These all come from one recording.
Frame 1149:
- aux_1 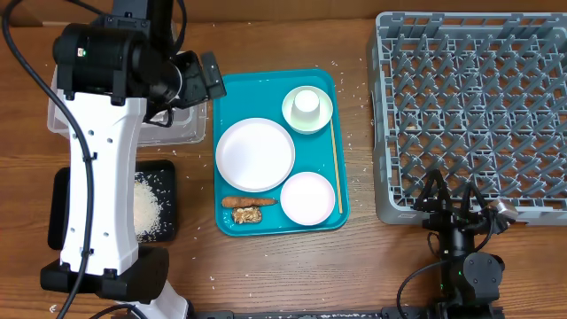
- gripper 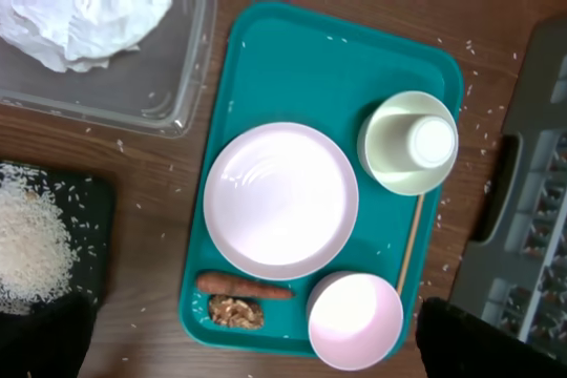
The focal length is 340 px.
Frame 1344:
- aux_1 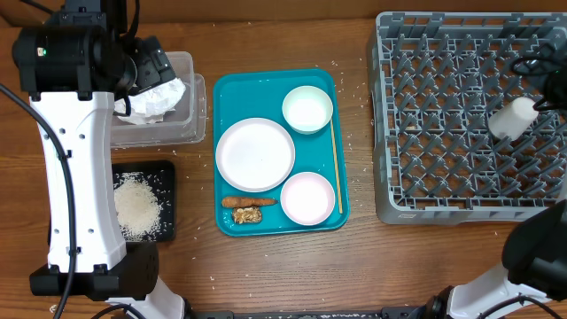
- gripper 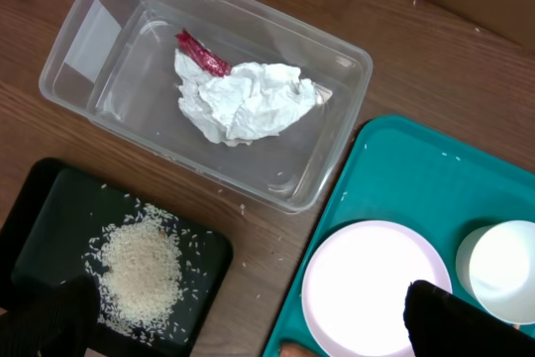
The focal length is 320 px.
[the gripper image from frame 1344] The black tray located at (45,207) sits 428 mm from the gripper's fingertips.
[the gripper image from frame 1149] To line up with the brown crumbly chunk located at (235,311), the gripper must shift left.
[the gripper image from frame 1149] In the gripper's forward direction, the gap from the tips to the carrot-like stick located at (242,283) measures 243 mm.
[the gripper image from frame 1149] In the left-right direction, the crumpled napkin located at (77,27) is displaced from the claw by 171 mm left.
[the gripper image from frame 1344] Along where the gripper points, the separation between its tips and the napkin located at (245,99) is 321 mm.
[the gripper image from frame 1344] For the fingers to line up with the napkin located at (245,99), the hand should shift 11 mm left.
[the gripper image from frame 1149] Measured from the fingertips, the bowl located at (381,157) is 329 mm away.
